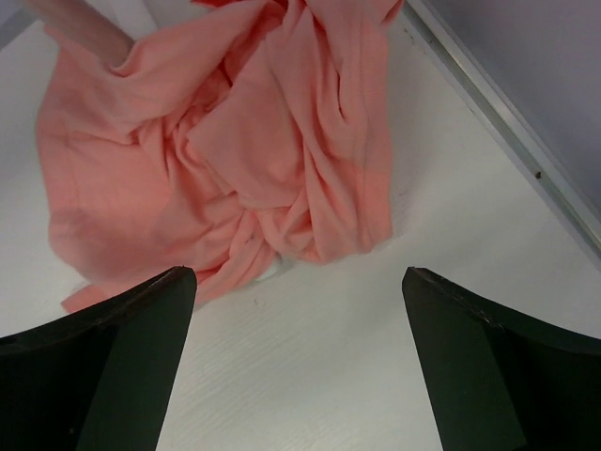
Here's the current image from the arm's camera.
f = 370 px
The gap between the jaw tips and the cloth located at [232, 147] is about 5.3 in.
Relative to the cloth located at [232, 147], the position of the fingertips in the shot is lower.
